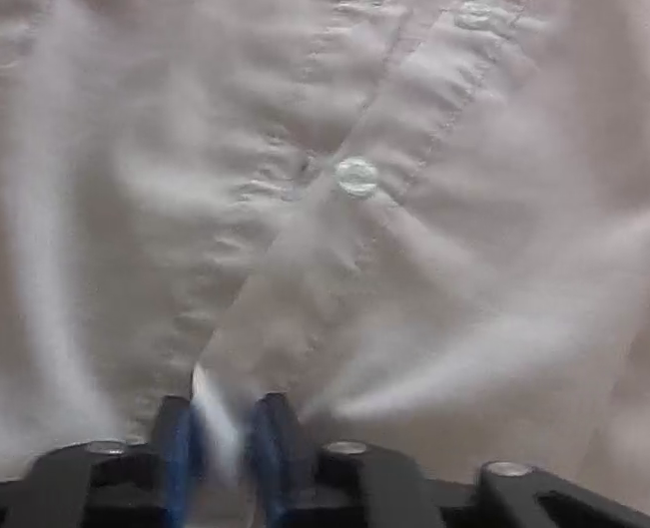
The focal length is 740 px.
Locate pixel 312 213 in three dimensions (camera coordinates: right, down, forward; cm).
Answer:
(-0.3, -1.1, 16.7)

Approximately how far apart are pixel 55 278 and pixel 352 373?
0.069m

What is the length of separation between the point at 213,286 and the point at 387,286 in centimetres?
3.8

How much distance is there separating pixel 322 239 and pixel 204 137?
4.0 cm

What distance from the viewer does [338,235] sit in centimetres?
16.4

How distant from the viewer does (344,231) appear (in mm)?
165

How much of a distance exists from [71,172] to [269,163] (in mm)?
48

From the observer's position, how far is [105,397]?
15.0cm

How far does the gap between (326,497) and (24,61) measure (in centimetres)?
14.6

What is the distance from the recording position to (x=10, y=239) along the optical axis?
0.526 feet

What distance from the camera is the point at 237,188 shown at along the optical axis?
17.0 cm

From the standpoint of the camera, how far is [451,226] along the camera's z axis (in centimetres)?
16.6

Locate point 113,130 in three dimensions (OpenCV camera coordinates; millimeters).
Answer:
(-52, -34, 177)

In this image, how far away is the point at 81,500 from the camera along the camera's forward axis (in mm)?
82

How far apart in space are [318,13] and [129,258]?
87 mm

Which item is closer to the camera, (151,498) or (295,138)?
(151,498)

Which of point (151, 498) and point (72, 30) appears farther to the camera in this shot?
point (72, 30)

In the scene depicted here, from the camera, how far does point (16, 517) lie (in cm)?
7.5

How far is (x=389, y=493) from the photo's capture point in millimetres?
89

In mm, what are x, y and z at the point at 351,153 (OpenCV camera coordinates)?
(7, -26, 175)

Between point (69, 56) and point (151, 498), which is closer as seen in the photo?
point (151, 498)
